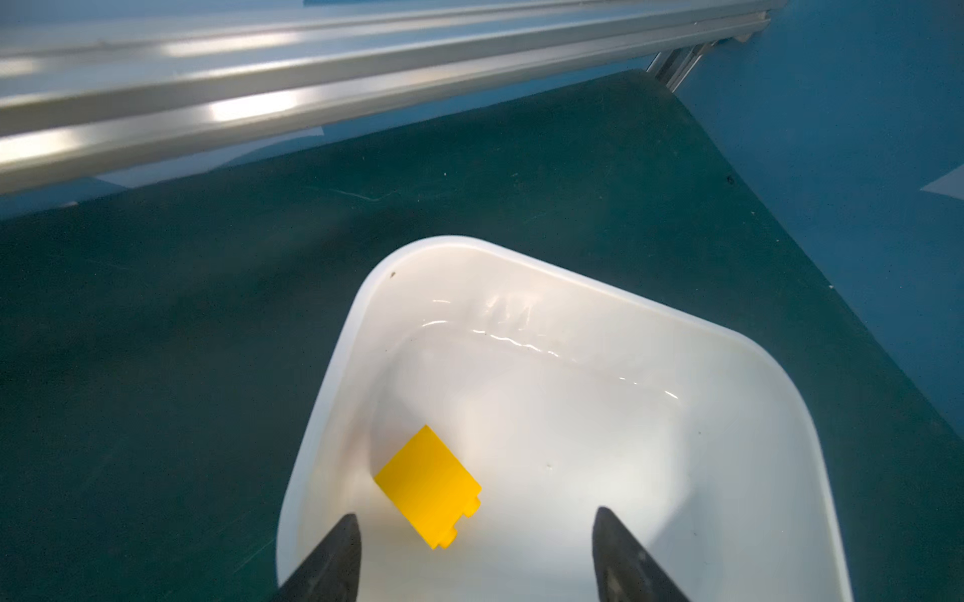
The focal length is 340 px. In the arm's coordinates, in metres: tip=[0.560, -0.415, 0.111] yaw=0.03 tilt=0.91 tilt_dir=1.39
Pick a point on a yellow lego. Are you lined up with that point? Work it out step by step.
Yellow lego: at (427, 487)
Going straight down, the gripper lands at: (441, 507)
Gap right in the image ≈ -0.006 m
Gap up in the image ≈ 0.007 m
Image right, in the arm's axes = (cos(yaw), sin(yaw)) = (cos(0.03), sin(0.03)) = (1.000, 0.030)
Image up, in the arm's axes = (-sin(yaw), cos(yaw)) = (-0.030, 1.000)
Move = gap right × image right + gap up × image up = -0.006 × (1.000, 0.030) + 0.007 × (-0.030, 1.000) = (-0.006, 0.007) m
New position = tip + move = (0.560, -0.415) + (-0.006, 0.007) = (0.554, -0.408) m
Length of the move = √((-0.006)² + 0.007²) = 0.009 m
Lined up (within 0.02 m)? 0.009 < 0.02, so yes
